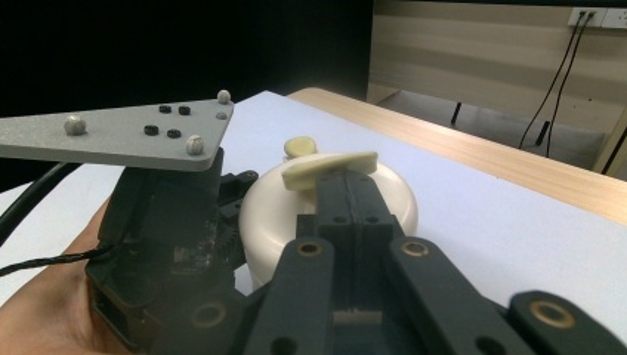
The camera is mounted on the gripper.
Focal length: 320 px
Q1. What's the depth to the point at (609, 53)?
A1. 100.5 cm

Q2. Who's closer to the camera, the point at (590, 119) or the point at (468, 110)?
A2. the point at (590, 119)

Q3. How far is the point at (596, 42) from where the picture was taken?
A3. 101.0 cm

Q4. Between the point at (275, 172) and the point at (507, 73), how much farther out is the latter?
A4. 108.2 cm

